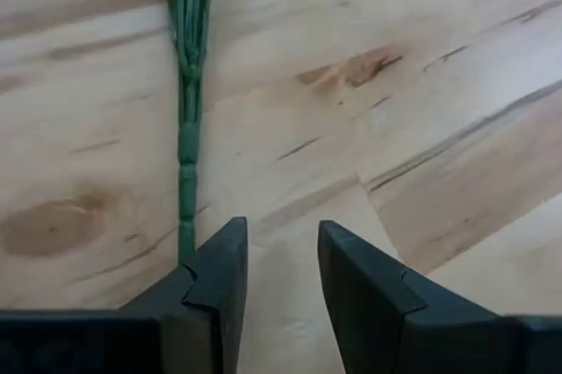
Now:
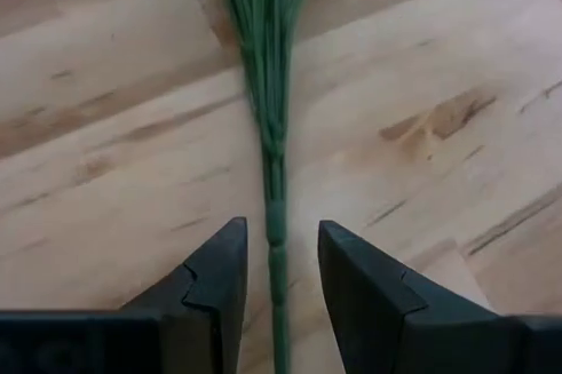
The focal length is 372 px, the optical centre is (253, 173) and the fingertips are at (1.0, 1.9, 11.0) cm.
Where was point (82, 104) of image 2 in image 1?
out of view
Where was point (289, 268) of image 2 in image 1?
[200, 191]
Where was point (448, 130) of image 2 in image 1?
[359, 80]
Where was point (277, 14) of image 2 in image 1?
out of view
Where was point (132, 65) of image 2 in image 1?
out of view
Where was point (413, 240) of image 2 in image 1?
[320, 174]
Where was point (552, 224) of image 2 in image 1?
[445, 168]
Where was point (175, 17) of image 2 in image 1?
out of view
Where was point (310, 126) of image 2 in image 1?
[229, 63]
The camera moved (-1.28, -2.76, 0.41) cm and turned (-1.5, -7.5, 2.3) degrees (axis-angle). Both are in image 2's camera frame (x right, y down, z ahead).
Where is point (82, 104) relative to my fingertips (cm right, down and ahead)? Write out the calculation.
Same point in image 1: out of view, so can't triangulate
Depth ≈ 12.9 cm
Right of the camera = (x - centre x) * depth / focal length = (82 - 253) * 12.9 / 372 = -5.9 cm
Down from the camera = (y - centre y) * depth / focal length = (104 - 173) * 12.9 / 372 = -2.4 cm
From the fingertips = (right, down, depth) - fingertips = (-5.9, -2.4, 12.9) - (1.0, 1.9, 11.0) = (-6.9, -4.3, 1.9) cm
Between the fingers? no
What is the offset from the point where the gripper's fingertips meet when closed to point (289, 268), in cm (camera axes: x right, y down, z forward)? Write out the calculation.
Same point in image 1: (200, 191)
Lens distortion: small
With the camera's turn undone = (200, 191) rotated by (1.5, 7.5, -2.3) degrees = (250, 182)
Shift in y = 182 - 268 = -86 px
Pixels from centre = 182 - 173 = 9 px
Depth = (focal length * move down - pixels from centre * move ahead) / shift = (372 * (-2.76) - 9 * 0.41) / (-86) = (-1026.72 - 3.69) / (-86) = -1030.41 / (-86) = 12.0 cm
Right of the camera = (x - centre x) * depth / focal length = (289 - 253) * 12.0 / 372 = 1.2 cm
Down from the camera = (y - centre y) * depth / focal length = (268 - 173) * 12.0 / 372 = 3.1 cm
From the fingertips = (right, down, depth) - fingertips = (1.2, 3.1, 12.0) - (1.0, 1.9, 11.0) = (0.2, 1.2, 1.0) cm
Between the fingers? maybe
